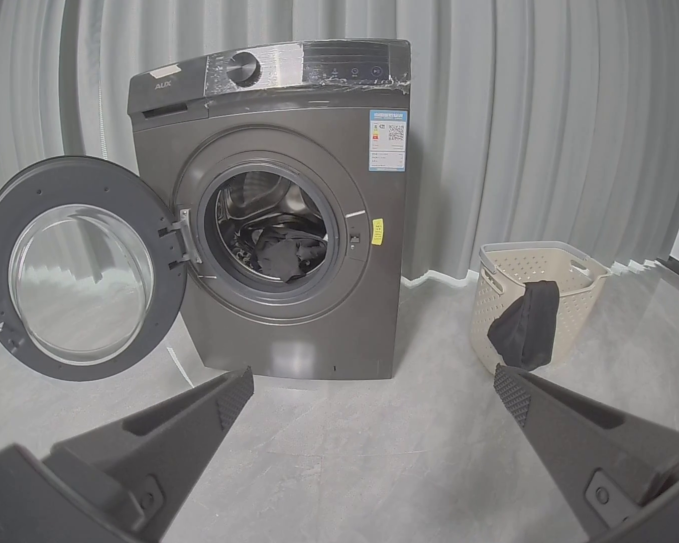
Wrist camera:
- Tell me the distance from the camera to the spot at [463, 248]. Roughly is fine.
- Looks like 1104 millimeters.
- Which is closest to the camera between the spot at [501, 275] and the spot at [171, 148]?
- The spot at [171, 148], I think.
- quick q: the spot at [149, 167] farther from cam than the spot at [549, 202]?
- no
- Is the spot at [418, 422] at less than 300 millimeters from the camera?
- no
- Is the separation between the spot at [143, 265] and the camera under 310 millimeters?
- no
